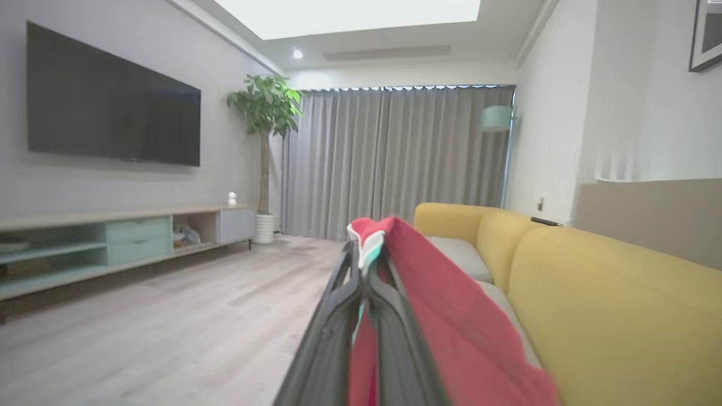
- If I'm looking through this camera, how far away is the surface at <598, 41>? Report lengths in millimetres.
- 1443mm.
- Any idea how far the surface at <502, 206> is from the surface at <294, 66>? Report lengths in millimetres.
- 3224mm.
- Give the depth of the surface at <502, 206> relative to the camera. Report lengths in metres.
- 3.302m.
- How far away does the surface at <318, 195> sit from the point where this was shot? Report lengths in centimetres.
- 396.9cm.
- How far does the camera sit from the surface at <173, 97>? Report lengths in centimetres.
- 236.0cm.
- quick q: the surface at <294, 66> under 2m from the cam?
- No.
